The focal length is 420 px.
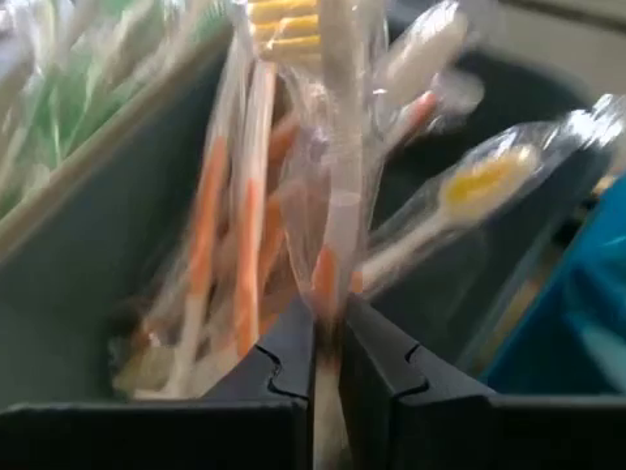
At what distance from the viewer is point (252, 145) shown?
0.481 feet

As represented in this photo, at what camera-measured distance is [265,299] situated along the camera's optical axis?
147 millimetres

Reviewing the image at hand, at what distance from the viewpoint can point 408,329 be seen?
0.185 m

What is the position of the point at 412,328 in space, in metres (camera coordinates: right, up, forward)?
(0.043, -0.040, 0.185)

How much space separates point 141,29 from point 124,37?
0.010m

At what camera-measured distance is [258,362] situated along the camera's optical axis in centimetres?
6.8

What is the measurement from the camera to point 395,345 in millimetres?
76

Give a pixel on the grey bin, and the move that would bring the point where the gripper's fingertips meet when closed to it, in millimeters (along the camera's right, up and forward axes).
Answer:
(72,300), offset (-101, -8, 55)

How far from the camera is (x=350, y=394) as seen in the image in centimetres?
8.2

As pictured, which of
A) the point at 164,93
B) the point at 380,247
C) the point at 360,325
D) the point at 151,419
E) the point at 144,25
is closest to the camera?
the point at 151,419

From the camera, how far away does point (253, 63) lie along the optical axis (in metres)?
0.155

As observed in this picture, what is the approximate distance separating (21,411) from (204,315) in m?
0.120

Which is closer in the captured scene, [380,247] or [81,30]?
[380,247]

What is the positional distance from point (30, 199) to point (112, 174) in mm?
30

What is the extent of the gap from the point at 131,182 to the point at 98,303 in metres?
0.055

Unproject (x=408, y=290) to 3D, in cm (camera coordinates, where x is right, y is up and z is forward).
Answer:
(4.2, -2.5, 19.1)

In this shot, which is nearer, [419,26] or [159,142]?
[419,26]

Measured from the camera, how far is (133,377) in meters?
0.174

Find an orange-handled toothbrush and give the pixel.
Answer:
[343,219]
